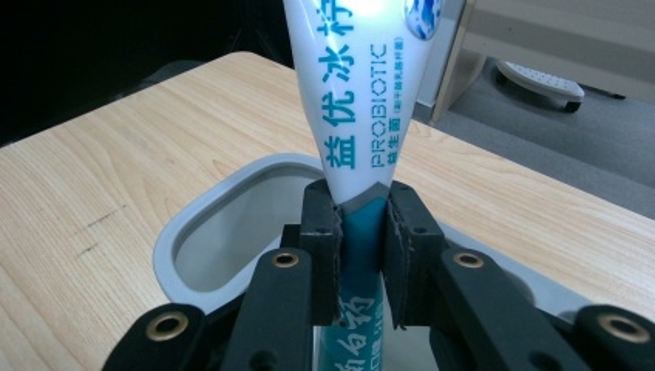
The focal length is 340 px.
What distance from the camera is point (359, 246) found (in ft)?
0.297

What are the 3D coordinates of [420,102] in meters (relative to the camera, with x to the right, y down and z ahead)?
(0.398, -0.351, 1.404)

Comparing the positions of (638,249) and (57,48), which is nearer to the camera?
(638,249)

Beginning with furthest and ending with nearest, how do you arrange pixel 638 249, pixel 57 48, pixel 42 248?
pixel 57 48, pixel 638 249, pixel 42 248

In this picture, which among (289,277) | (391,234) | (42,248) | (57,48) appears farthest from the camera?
(57,48)

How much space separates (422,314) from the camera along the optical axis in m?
0.080

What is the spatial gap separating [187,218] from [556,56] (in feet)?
4.202

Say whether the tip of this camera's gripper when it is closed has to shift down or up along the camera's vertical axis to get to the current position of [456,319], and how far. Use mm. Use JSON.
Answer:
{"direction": "down", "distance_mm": 16}

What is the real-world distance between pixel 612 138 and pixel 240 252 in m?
1.773

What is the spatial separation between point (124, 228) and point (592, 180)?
147.1 centimetres

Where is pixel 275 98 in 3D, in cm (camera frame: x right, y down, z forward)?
(-5.8, -10.1, 38.4)

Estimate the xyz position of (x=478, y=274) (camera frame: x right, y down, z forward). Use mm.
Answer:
(30, 17, 66)

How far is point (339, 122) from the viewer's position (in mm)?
83

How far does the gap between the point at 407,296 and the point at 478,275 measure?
0.062 ft

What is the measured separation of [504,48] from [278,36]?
2.821 ft

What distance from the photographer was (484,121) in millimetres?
1439

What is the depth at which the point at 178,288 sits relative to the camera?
92mm

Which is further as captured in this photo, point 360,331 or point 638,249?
point 638,249

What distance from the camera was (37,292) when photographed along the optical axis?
0.693 feet

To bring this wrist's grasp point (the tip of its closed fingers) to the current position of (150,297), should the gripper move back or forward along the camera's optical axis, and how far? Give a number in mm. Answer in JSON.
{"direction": "forward", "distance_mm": 100}

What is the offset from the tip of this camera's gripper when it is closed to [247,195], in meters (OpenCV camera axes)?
(-0.042, -0.004, 0.029)

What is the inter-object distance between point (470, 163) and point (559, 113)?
1540 mm

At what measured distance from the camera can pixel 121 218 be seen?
25.5 centimetres

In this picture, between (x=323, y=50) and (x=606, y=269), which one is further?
(x=606, y=269)

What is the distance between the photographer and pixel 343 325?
3.72 inches

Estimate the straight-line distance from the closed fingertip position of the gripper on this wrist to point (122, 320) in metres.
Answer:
0.175

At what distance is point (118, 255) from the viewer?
0.761 feet
